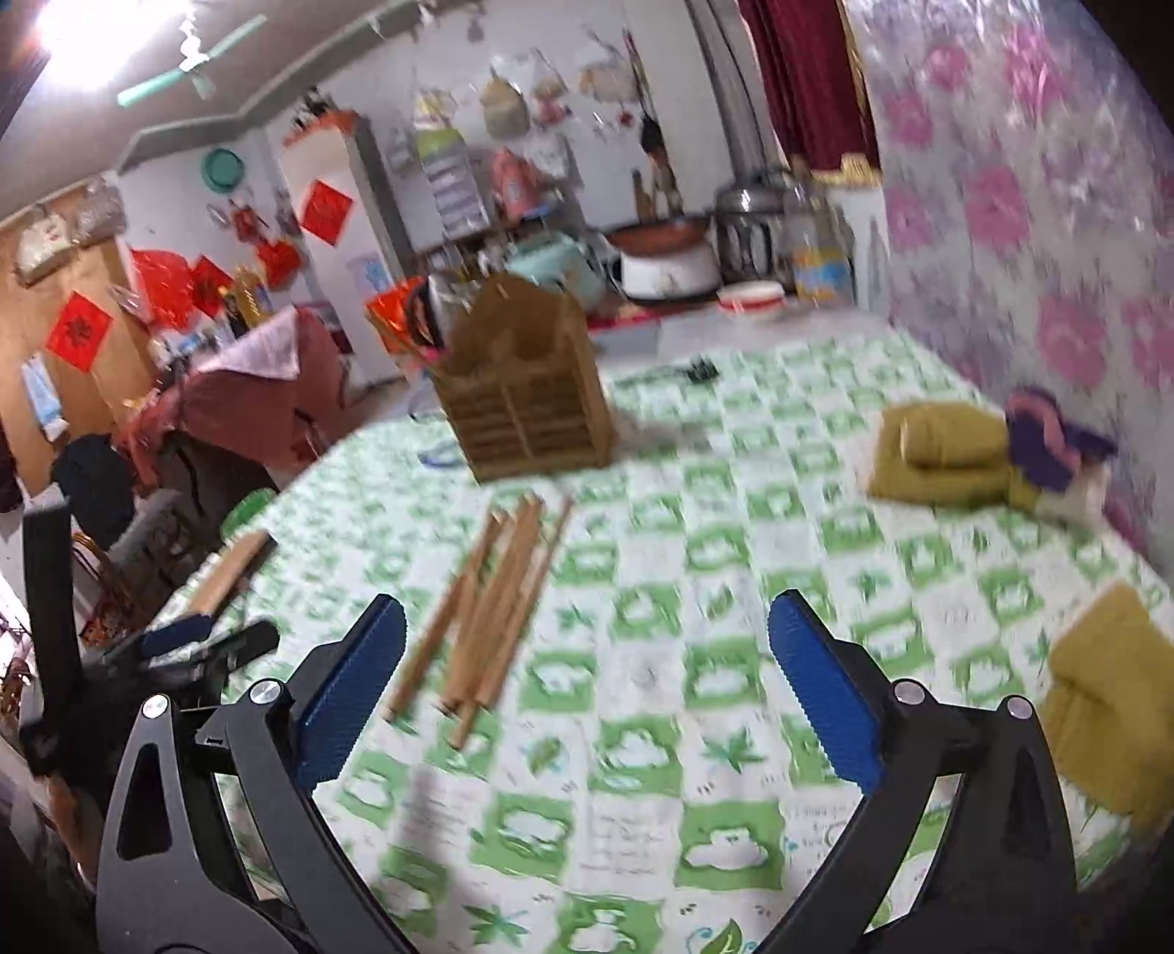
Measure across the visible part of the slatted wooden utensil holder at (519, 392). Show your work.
Real span ≈ 19.7 cm
Opposite edges: (490, 279), (541, 472)
Span in pixels = √((541 - 490)² + (472 - 279)²) = 200 px
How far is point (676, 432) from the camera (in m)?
0.442
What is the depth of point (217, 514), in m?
1.766
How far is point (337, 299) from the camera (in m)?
2.352
